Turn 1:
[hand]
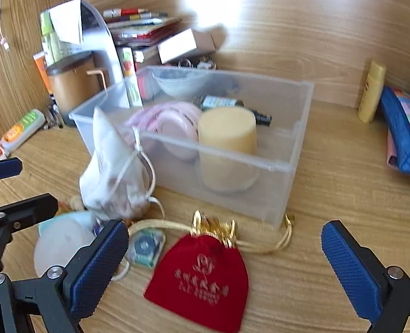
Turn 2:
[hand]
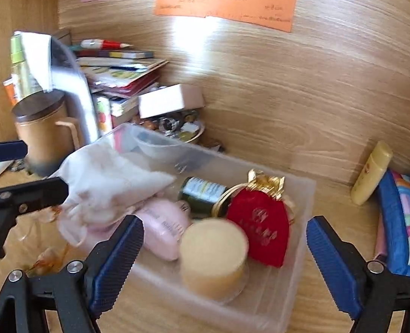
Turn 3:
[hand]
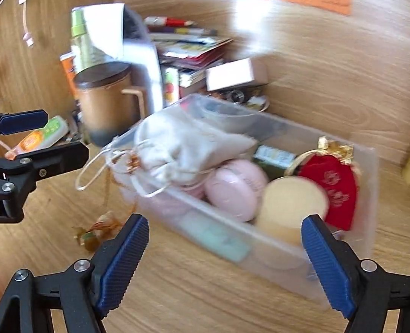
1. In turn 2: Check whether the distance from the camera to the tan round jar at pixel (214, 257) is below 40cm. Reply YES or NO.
YES
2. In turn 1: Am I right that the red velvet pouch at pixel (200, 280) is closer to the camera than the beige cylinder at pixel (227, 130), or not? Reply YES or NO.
YES
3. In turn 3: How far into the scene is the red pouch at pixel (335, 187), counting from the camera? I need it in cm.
20.2cm
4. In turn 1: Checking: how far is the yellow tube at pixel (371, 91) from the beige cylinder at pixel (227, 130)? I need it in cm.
25.6cm
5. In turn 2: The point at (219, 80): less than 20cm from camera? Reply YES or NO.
NO
